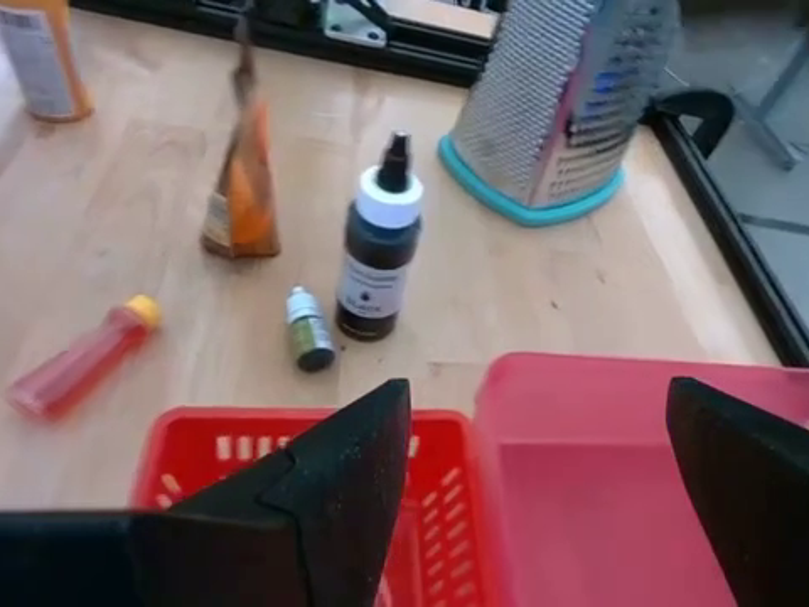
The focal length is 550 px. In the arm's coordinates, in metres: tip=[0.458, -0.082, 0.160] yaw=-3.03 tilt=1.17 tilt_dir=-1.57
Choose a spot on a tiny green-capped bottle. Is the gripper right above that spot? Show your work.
Tiny green-capped bottle: pixel (304, 329)
Where the gripper would land: below the picture
Error right in the picture ≈ -0.069 m
Error up in the picture ≈ 0.120 m
Picture right, in the arm's axes = (cos(yaw), sin(yaw)) = (cos(-3.03), sin(-3.03)) = (-0.994, -0.111)
Picture up, in the arm's axes = (-sin(yaw), cos(yaw)) = (0.111, -0.994)
Move = error right × picture right + error up × picture up = -0.069 × (-0.994, -0.111) + 0.120 × (0.111, -0.994) = (0.082, -0.112) m
Goal = tip + move = (0.458, -0.082) + (0.082, -0.112) = (0.540, -0.194) m
Distance to move = √(0.082² + (-0.112)²) = 0.139 m
Lined up (within 0.02 m)? 0.139 ≥ 0.02, so no
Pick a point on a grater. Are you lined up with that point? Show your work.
Grater: pixel (558, 103)
Where the gripper would land: below the picture
Error right in the picture ≈ 0.050 m
Error up in the picture ≈ 0.276 m
Picture right, in the arm's axes = (cos(yaw), sin(yaw)) = (cos(-3.03), sin(-3.03)) = (-0.994, -0.111)
Picture up, in the arm's axes = (-sin(yaw), cos(yaw)) = (0.111, -0.994)
Move = error right × picture right + error up × picture up = 0.050 × (-0.994, -0.111) + 0.276 × (0.111, -0.994) = (-0.019, -0.280) m
Goal = tip + move = (0.458, -0.082) + (-0.019, -0.280) = (0.439, -0.362) m
Distance to move = √((-0.019)² + (-0.280)²) = 0.281 m
Lined up (within 0.02 m)? 0.281 ≥ 0.02, so no
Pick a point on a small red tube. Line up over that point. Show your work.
Small red tube: pixel (85, 358)
Where the gripper would land: below the picture
Error right in the picture ≈ -0.154 m
Error up in the picture ≈ 0.087 m
Picture right, in the arm's axes = (cos(yaw), sin(yaw)) = (cos(-3.03), sin(-3.03)) = (-0.994, -0.111)
Picture up, in the arm's axes = (-sin(yaw), cos(yaw)) = (0.111, -0.994)
Move = error right × picture right + error up × picture up = -0.154 × (-0.994, -0.111) + 0.087 × (0.111, -0.994) = (0.163, -0.069) m
Goal = tip + move = (0.458, -0.082) + (0.163, -0.069) = (0.621, -0.151) m
Distance to move = √(0.163² + (-0.069)²) = 0.177 m
Lined up before the move (within 0.02 m)? 0.177 ≥ 0.02, so no
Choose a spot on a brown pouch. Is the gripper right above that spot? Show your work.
Brown pouch: pixel (241, 191)
Where the gripper would land: below the picture
Error right in the picture ≈ -0.111 m
Error up in the picture ≈ 0.164 m
Picture right, in the arm's axes = (cos(yaw), sin(yaw)) = (cos(-3.03), sin(-3.03)) = (-0.994, -0.111)
Picture up, in the arm's axes = (-sin(yaw), cos(yaw)) = (0.111, -0.994)
Move = error right × picture right + error up × picture up = -0.111 × (-0.994, -0.111) + 0.164 × (0.111, -0.994) = (0.129, -0.151) m
Goal = tip + move = (0.458, -0.082) + (0.129, -0.151) = (0.587, -0.233) m
Distance to move = √(0.129² + (-0.151)²) = 0.199 m
Lined up (within 0.02 m)? 0.199 ≥ 0.02, so no
